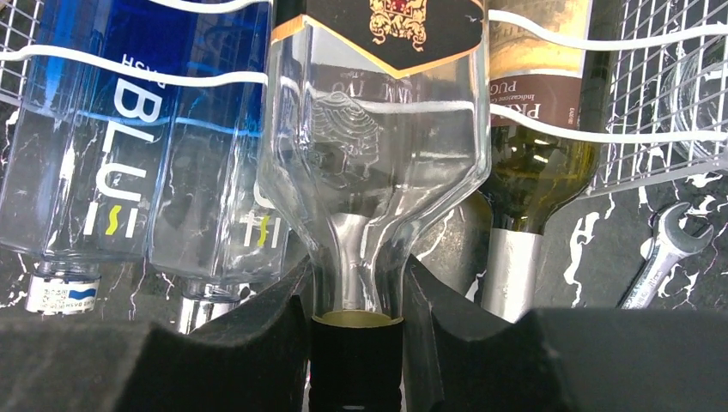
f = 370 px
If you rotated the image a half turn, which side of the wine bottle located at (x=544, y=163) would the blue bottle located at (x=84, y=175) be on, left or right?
Right
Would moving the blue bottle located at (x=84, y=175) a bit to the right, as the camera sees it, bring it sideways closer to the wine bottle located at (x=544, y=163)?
Yes
